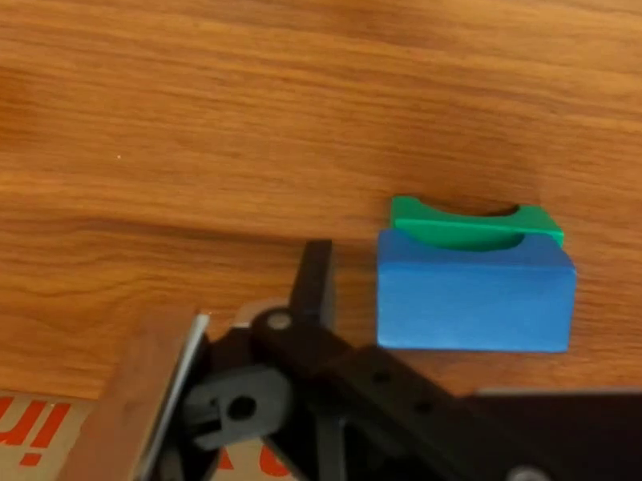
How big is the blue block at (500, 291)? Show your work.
Real size ≈ 6.5 cm
Edges: (377, 288), (573, 294)
Size in the image = √((573 - 377)² + (294 - 288)²) = 196 px
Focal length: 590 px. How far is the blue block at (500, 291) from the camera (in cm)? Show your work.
Distance from the camera = focal length × real size / size in the image = 590 × 6.5 / 196 = 19.6 cm
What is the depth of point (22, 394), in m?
0.273
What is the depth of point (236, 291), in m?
0.257
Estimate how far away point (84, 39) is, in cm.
22.1
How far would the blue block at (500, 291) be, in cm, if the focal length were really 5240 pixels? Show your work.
Distance from the camera = focal length × real size / size in the image = 5240 × 6.5 / 196 = 173.8 cm
